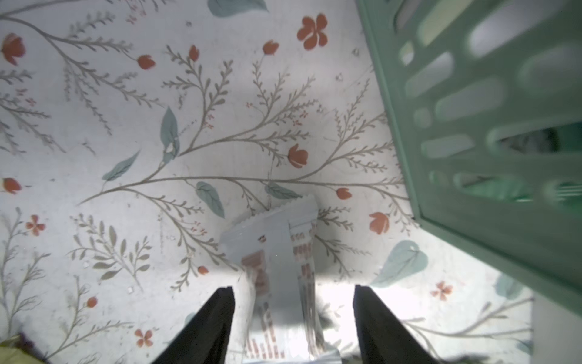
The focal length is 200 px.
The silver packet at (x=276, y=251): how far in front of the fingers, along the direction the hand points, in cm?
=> Estimated 0.7 centimetres.
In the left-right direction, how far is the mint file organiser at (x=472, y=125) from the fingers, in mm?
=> My estimate is 53 millimetres right.
